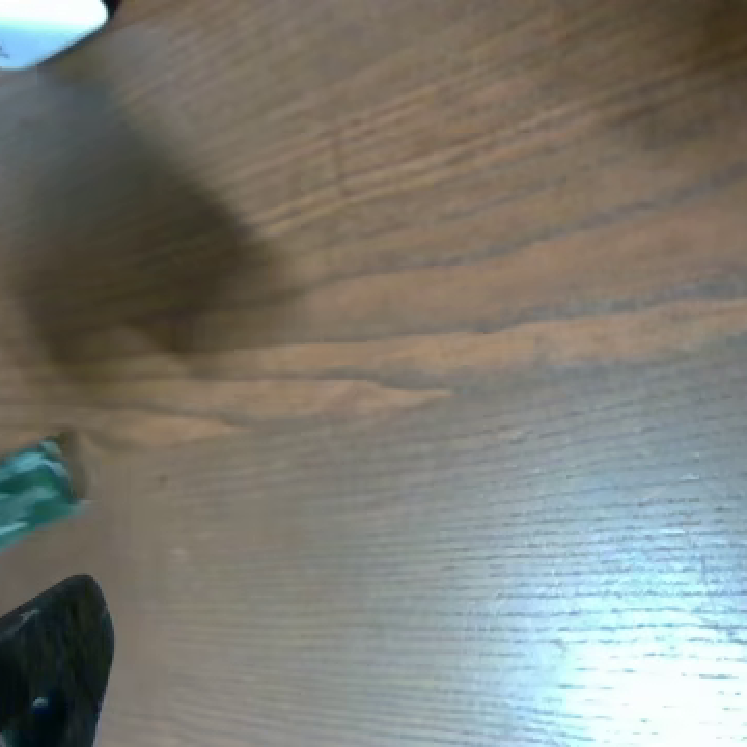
Input: how far to the white barcode scanner from the fingertips
Measure in m.
Output: roughly 0.351 meters
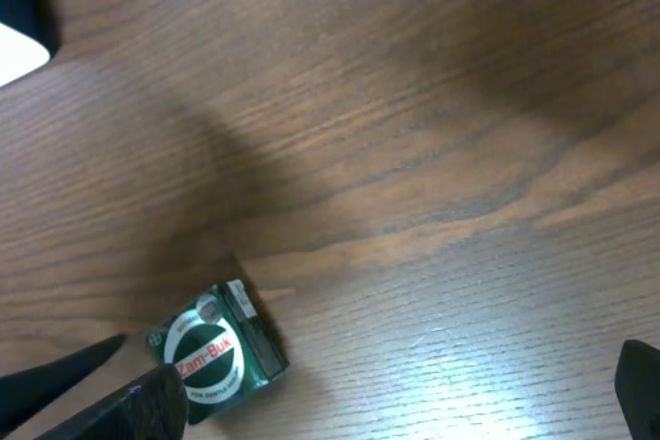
Input: how far to the white barcode scanner from the fingertips
Measure in m.
Output: roughly 0.334 meters
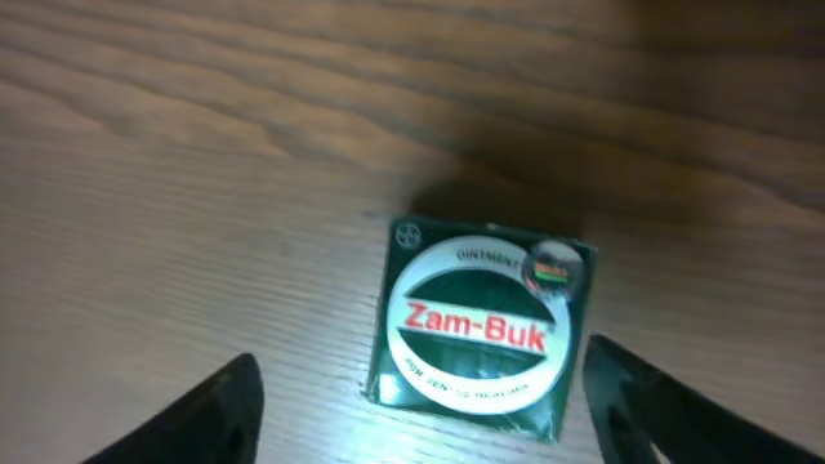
Input: how far to the round white logo located at (503, 395) from the fingertips
Measure in m.
Output: roughly 0.046 meters
